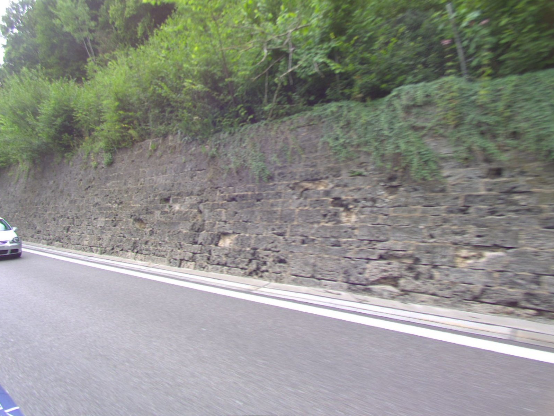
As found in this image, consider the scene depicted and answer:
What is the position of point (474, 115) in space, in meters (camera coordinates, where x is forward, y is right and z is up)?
(5.30, 2.92, 1.34)

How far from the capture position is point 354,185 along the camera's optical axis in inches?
249

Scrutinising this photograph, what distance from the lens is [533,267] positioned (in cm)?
453

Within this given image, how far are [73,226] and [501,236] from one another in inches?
565

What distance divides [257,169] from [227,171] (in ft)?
3.36

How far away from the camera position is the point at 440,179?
5512 millimetres

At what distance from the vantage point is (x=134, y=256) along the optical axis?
10.3 metres

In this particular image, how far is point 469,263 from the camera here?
501cm

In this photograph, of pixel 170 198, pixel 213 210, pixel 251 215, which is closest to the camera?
pixel 251 215

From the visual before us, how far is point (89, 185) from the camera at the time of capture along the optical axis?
45.5ft

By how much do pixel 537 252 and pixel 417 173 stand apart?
1891mm

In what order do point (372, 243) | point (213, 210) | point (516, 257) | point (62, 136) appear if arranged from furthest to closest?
point (62, 136) → point (213, 210) → point (372, 243) → point (516, 257)

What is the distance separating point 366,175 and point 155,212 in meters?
6.53

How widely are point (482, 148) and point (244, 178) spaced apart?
15.7 ft

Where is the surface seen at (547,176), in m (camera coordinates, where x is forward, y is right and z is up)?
(4.70, 3.51, 0.39)

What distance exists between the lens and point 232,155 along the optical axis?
8.41 m

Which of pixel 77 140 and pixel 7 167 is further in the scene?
pixel 7 167

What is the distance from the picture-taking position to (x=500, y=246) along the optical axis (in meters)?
4.84

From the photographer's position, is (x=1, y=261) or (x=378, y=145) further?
(x=1, y=261)

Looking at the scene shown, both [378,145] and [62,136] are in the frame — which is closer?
[378,145]

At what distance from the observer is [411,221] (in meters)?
5.60

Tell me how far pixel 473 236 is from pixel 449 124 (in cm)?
175

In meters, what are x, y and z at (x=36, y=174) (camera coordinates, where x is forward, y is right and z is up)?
(19.03, -13.75, 1.87)
